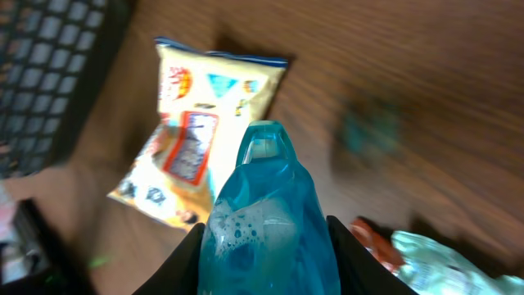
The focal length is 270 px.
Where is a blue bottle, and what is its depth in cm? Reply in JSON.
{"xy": [268, 254], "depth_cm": 6.9}
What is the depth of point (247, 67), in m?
0.265
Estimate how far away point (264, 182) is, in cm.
8.8
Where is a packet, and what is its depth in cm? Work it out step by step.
Pixel: (217, 87)
Edges: (169, 224), (221, 52)
Size in pixels = √((221 − 169)² + (224 − 52)²) = 180 px
Real size ≈ 18.8 cm
Distance = focal length × real size / size in pixels = 270 × 18.8 / 180 = 28.2 cm
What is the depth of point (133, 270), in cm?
37.0
